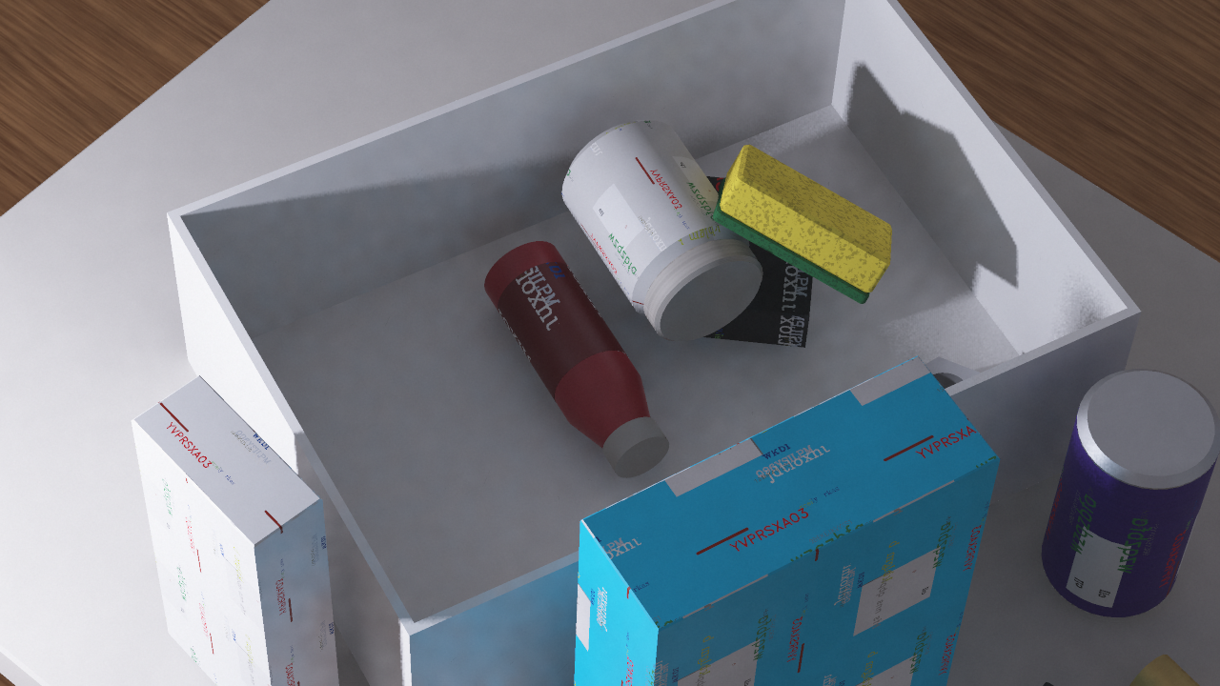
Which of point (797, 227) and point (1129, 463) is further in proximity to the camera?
point (797, 227)

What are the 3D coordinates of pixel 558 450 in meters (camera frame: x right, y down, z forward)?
(-0.026, 0.053, 1.509)

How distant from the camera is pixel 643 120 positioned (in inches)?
59.77

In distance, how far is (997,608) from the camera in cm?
146.6

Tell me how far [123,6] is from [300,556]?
1665mm

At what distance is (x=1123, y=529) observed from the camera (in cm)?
139.7

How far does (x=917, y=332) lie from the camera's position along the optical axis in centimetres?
155.7

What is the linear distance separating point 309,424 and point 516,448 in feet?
0.340

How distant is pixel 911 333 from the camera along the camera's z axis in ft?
5.107

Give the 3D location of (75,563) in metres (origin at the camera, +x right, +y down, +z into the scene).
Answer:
(-0.257, 0.106, 1.466)

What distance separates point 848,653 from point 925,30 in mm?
1652

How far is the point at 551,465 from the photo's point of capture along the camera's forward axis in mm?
1503

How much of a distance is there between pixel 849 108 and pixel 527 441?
0.268 metres

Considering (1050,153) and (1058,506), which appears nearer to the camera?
(1058,506)

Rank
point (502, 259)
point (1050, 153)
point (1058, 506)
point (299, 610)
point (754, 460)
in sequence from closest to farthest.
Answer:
1. point (754, 460)
2. point (299, 610)
3. point (1058, 506)
4. point (502, 259)
5. point (1050, 153)

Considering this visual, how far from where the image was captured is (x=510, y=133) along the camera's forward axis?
1521 millimetres

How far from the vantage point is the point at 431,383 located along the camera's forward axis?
1530 millimetres
